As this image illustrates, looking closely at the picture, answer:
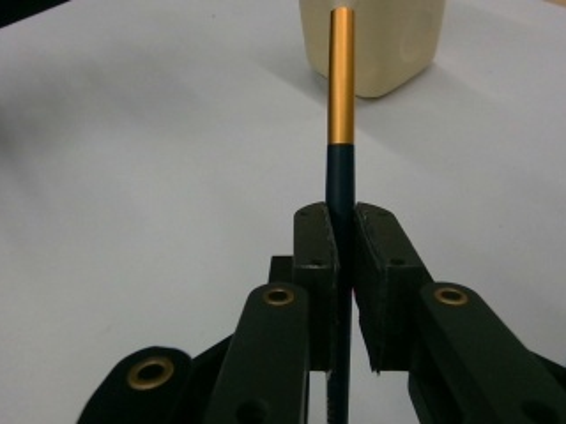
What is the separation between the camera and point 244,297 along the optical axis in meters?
0.206

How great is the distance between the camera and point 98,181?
0.278m

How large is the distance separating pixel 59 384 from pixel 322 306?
18.2 cm

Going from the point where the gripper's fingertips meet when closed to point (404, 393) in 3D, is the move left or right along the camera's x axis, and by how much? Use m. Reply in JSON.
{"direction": "right", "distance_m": 0.037}

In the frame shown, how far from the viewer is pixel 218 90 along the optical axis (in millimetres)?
319

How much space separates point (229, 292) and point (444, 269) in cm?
11.5

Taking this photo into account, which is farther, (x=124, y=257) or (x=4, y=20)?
(x=4, y=20)

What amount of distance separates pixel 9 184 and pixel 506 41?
1.308 ft

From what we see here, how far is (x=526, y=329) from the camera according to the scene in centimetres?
17.2

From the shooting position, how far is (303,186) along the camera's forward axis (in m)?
0.244

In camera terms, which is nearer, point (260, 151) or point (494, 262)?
point (494, 262)

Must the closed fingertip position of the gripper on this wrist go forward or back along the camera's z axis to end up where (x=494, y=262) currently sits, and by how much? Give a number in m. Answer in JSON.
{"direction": "forward", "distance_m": 0.081}

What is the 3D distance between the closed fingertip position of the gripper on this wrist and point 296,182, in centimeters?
13.8

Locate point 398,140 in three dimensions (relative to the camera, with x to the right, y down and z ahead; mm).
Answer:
(78, -48, 254)

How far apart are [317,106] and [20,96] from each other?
276 millimetres

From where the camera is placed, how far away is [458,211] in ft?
0.705

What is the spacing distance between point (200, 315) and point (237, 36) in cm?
27.4

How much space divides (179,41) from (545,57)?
1.051 feet

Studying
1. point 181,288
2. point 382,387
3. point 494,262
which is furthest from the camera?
point 181,288

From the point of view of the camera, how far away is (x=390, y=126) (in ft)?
0.866

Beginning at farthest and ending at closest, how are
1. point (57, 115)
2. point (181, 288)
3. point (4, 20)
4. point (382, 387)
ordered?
point (4, 20) → point (57, 115) → point (181, 288) → point (382, 387)

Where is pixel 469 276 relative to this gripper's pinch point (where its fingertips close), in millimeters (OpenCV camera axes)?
(80, 27, 80)

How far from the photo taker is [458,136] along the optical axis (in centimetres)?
24.8

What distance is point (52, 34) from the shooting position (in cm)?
42.9

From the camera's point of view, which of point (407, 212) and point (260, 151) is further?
point (260, 151)

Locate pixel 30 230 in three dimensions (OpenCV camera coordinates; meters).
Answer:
(-0.164, 0.012, 0.260)

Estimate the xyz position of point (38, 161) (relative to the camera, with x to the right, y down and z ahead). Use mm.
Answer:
(-185, -38, 302)
